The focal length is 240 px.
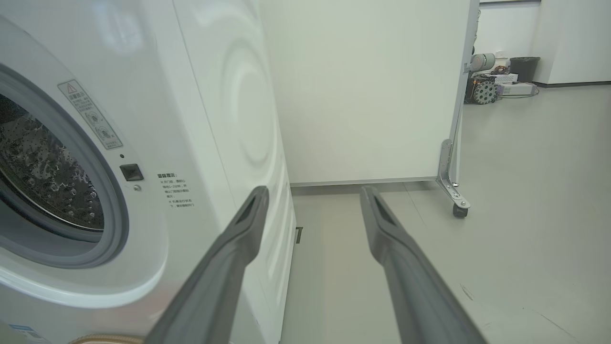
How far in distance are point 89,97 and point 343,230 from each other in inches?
29.22

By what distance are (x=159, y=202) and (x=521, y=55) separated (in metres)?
3.616

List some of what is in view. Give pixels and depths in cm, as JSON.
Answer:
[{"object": "dark bin", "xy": [524, 69], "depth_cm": 231.8}]

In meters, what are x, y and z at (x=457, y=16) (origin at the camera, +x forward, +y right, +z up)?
(0.656, 0.454, 0.506)

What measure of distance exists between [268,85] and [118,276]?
0.509m

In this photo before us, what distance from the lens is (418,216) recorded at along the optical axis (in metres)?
0.848

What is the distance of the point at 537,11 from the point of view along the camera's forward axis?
2.175m

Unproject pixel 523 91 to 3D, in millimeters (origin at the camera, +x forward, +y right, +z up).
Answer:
(2141, 2145, 942)

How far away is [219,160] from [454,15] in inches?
31.84

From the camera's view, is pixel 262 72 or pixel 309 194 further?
pixel 309 194

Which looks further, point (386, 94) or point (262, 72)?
point (386, 94)

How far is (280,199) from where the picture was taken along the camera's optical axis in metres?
0.636

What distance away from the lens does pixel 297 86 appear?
78.8 centimetres

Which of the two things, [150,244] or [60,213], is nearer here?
[150,244]

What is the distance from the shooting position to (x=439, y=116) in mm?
804

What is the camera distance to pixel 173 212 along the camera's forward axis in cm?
27.9

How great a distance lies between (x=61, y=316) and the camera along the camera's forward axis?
0.426 metres

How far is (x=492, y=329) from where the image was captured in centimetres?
48.6
